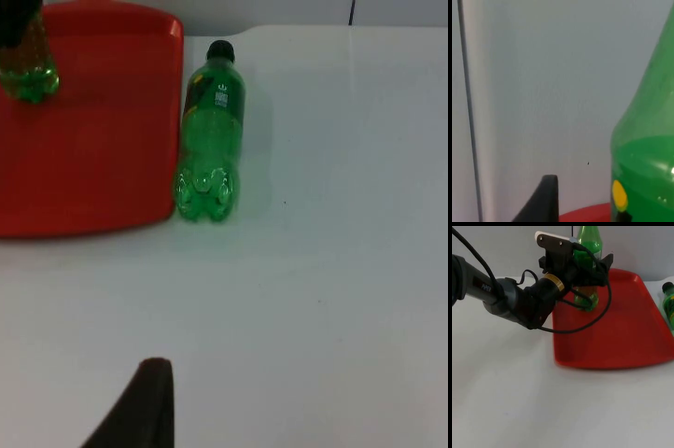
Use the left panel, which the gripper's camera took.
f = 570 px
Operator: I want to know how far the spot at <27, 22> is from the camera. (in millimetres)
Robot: About 527 millimetres from the camera.
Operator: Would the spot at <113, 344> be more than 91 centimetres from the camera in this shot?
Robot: no
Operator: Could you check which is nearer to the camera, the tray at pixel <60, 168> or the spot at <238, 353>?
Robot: The spot at <238, 353> is nearer the lens.
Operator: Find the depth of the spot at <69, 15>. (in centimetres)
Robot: Roughly 71.9 centimetres from the viewpoint.
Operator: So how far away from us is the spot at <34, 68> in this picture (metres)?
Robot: Somewhere near 0.610 metres.
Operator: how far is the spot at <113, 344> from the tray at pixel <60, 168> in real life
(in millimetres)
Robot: Roughly 213 millimetres in a straight line.
